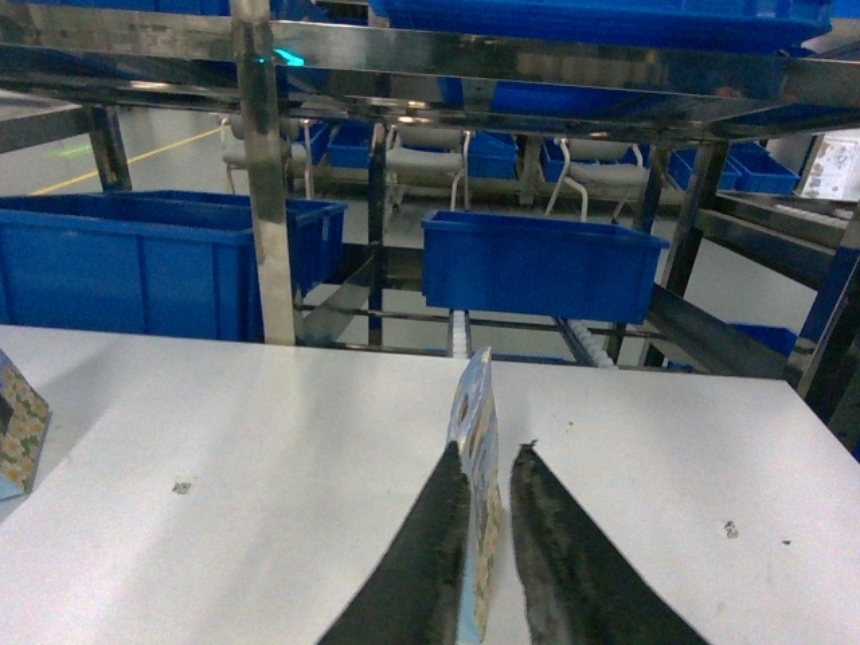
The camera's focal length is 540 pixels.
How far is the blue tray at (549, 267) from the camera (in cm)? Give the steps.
Physical size ≈ 44.5 cm
Opposite edges: (425, 257), (654, 276)
Apparent size = √((654 - 425)² + (276 - 257)²) = 230 px
Distance from the camera = focal length × physical size / apparent size = 540 × 44.5 / 230 = 104.5 cm
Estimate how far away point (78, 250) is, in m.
0.704
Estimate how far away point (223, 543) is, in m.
0.409
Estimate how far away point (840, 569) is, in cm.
41.9
